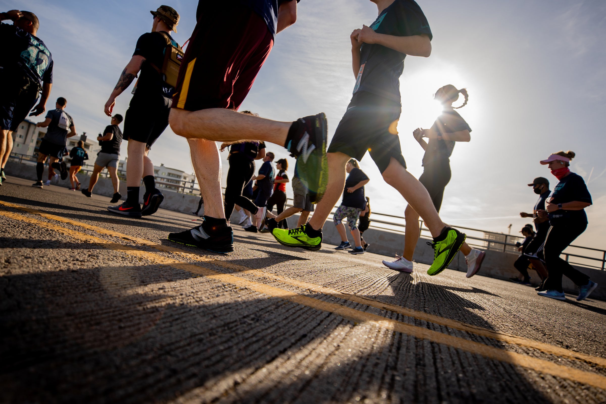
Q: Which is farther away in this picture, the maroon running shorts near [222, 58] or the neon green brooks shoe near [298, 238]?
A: The neon green brooks shoe.
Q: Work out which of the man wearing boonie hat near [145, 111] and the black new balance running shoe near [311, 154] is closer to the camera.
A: The black new balance running shoe.
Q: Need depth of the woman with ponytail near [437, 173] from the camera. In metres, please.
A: 2.47 m.
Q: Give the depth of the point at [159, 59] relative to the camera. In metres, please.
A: 2.30 m.
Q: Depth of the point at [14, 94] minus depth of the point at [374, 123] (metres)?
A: 0.73 m.
